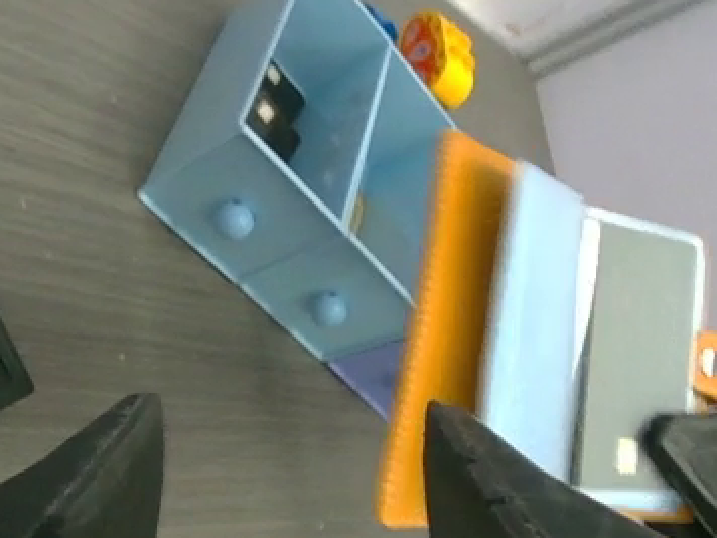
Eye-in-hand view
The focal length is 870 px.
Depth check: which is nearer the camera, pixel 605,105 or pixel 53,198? Pixel 53,198
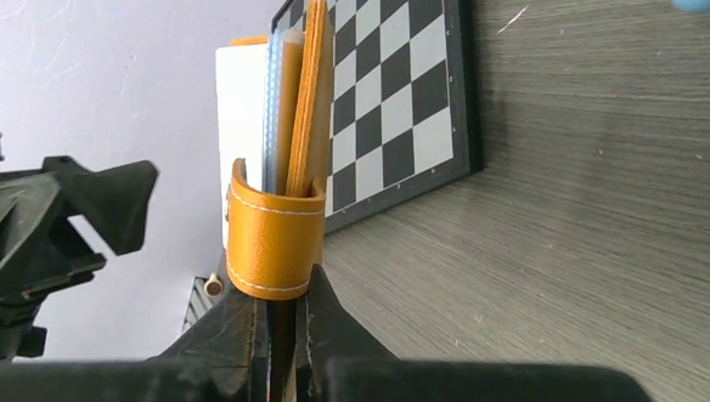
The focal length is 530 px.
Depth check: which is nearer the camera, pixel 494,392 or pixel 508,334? Pixel 494,392
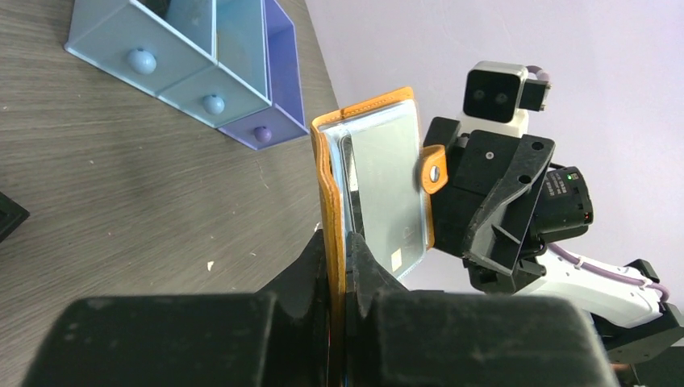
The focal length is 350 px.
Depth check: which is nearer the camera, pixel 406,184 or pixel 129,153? Pixel 406,184
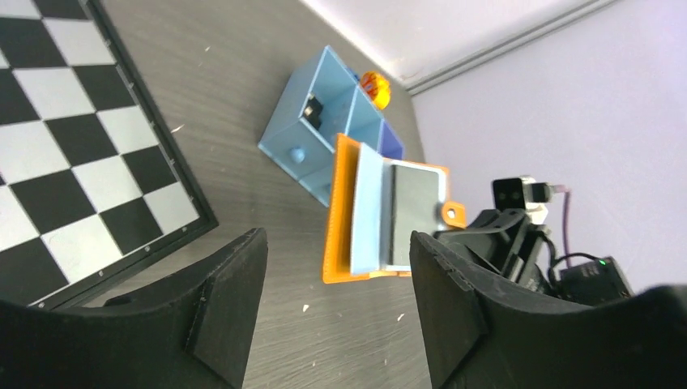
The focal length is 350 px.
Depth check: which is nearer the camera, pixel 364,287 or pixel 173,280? Pixel 173,280
